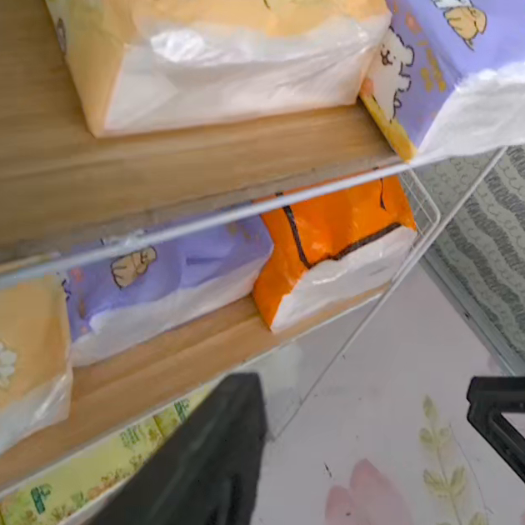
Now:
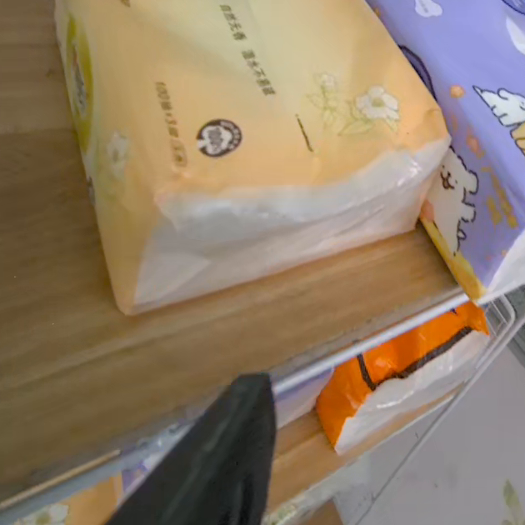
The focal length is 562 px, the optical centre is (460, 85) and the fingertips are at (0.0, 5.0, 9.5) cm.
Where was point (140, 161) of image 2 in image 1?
out of view
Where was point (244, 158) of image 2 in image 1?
[210, 2]
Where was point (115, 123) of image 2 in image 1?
out of view
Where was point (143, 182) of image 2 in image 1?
[122, 6]
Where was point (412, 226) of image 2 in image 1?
[353, 100]
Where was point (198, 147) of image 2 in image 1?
out of view
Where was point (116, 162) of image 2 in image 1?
out of view
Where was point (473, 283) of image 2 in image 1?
[406, 145]
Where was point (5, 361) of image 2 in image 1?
out of view
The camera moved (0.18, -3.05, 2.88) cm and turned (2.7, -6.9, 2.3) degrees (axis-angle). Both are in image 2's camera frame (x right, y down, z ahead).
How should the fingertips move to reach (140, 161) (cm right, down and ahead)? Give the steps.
Match in image 1: out of view, so can't triangulate
Depth ~ 13.8 cm
Right of the camera ~ -7.9 cm
Down from the camera ~ 1.7 cm
From the fingertips = (right, down, depth) - fingertips = (-7.9, 1.7, 13.8) - (0.0, 5.0, 9.5) = (-7.9, -3.3, 4.3) cm
Between the fingers? no
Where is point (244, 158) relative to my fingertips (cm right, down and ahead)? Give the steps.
Match in image 1: (210, 2)
Lens distortion: small, but non-square pixels can throw off triangulation
Depth ~ 14.8 cm
Right of the camera = (x - centre x) * depth / focal length = (244 - 460) * 14.8 / 562 = -5.7 cm
Down from the camera = (y - centre y) * depth / focal length = (158 - 85) * 14.8 / 562 = 1.9 cm
From the fingertips = (right, down, depth) - fingertips = (-5.7, 1.9, 14.8) - (0.0, 5.0, 9.5) = (-5.7, -3.1, 5.3) cm
Between the fingers? no
